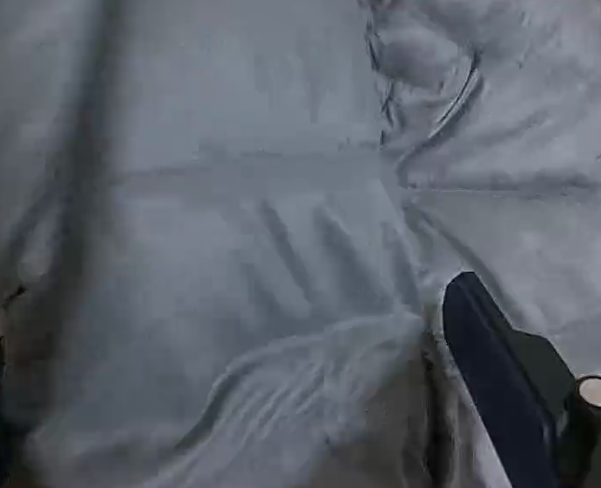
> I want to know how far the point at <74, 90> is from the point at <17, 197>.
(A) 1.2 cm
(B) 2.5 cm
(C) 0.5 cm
B
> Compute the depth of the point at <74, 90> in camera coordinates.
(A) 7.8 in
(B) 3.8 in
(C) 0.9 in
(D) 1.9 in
B
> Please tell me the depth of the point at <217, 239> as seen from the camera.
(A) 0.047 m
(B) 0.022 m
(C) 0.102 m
C
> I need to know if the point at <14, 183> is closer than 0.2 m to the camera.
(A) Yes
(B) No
A
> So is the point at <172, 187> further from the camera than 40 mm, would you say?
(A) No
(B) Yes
B
